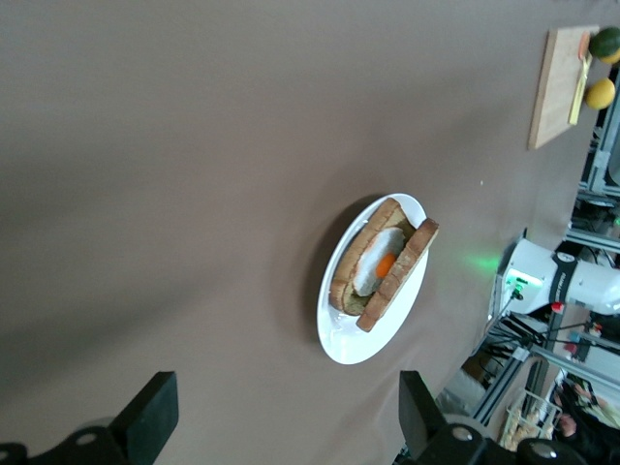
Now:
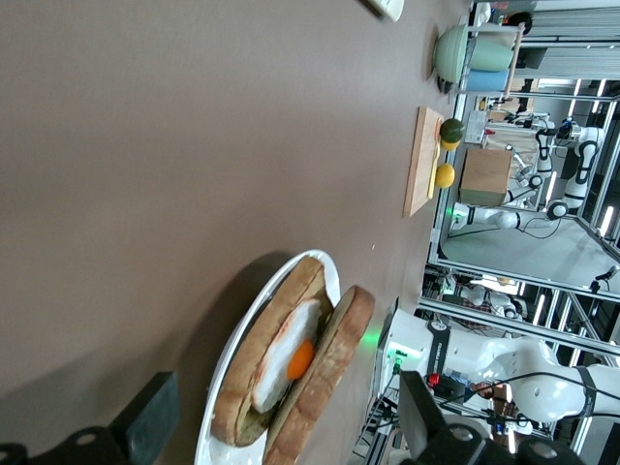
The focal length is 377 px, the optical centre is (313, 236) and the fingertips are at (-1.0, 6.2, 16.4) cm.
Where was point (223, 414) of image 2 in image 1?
[334, 291]
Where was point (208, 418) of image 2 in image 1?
[325, 293]
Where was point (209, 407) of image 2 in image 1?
[325, 286]
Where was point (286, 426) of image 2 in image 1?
[370, 302]
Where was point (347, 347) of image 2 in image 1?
[410, 258]
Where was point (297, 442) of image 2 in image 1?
[377, 311]
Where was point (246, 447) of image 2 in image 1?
[353, 316]
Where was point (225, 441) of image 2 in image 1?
[337, 308]
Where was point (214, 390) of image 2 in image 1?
[328, 278]
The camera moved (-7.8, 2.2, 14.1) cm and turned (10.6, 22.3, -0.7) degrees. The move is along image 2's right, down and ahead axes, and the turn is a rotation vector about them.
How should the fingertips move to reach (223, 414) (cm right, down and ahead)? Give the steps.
Same point in image 1: (334, 291)
Lens distortion: small
Corrected for the turn = (334, 291) rotated by (-10.6, -22.3, 0.7) degrees = (178, 371)
Parallax in x = 178 - 223 = -45 px
Pixels from centre = 178 - 313 = -135 px
Depth = (focal length · move right - pixels from centre · move ahead) / parallax = (377 · (-7.8) - (-135) · 14.1) / (-45) = (-2940.6 - (-1903.5)) / (-45) = -1037.1 / (-45) = 23.0 cm
Right of the camera = (x - centre x) · depth / focal length = (223 - 313) · 23.0 / 377 = -5.5 cm
Down from the camera = (y - centre y) · depth / focal length = (414 - 236) · 23.0 / 377 = 10.9 cm
From the fingertips = (right, down, depth) - fingertips = (-5.5, 10.9, 23.0) - (-1.0, 6.2, 16.4) = (-4.5, 4.7, 6.6) cm
Between the fingers? no
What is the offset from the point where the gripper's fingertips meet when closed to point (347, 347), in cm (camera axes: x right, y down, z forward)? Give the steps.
Same point in image 1: (410, 258)
Lens distortion: small
Corrected for the turn = (410, 258) rotated by (-10.6, -22.3, 0.7) degrees = (260, 329)
Parallax in x = 260 - 347 = -87 px
Pixels from centre = 260 - 313 = -53 px
Depth = (focal length · move right - pixels from centre · move ahead) / parallax = (377 · (-7.8) - (-53) · 14.1) / (-87) = (-2940.6 - (-747.3)) / (-87) = -2193.3 / (-87) = 25.2 cm
Right of the camera = (x - centre x) · depth / focal length = (347 - 313) · 25.2 / 377 = 2.3 cm
Down from the camera = (y - centre y) · depth / focal length = (347 - 236) · 25.2 / 377 = 7.4 cm
From the fingertips = (right, down, depth) - fingertips = (2.3, 7.4, 25.2) - (-1.0, 6.2, 16.4) = (3.3, 1.2, 8.8) cm
Between the fingers? no
